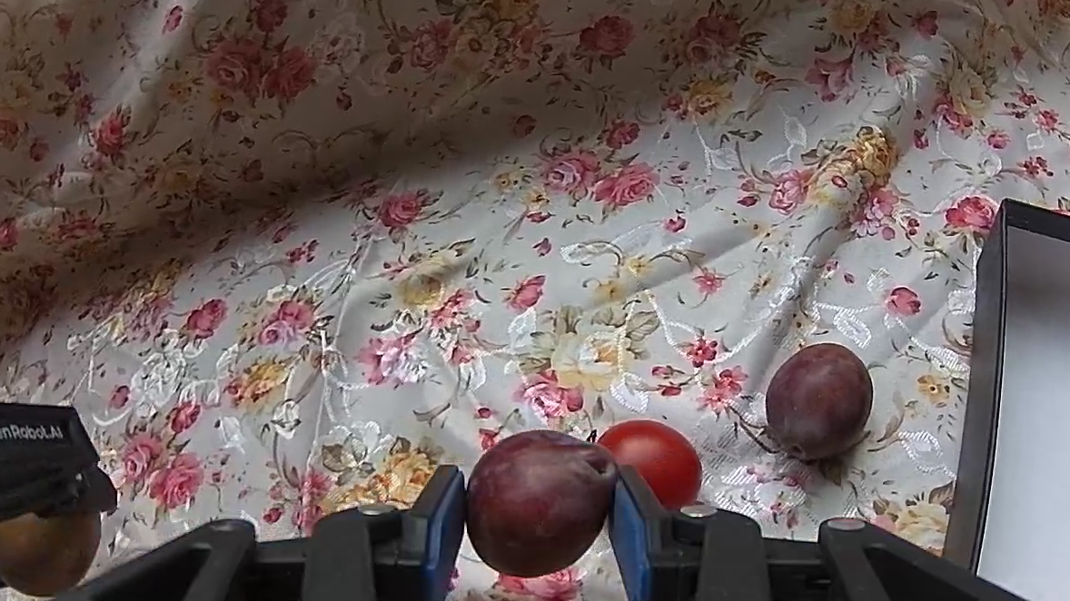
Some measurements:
> Suppose a depth sensor's output is colored so far things are bright and near things are dark. Which of the dark purple plum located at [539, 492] or the tomato located at [655, 448] shows up brighter?
(A) the tomato
(B) the dark purple plum
(A) the tomato
> Rebuilding this photo as paper cutout layers, should the dark purple plum be placed behind the tomato located at [655, 448]?
(A) no
(B) yes
(A) no
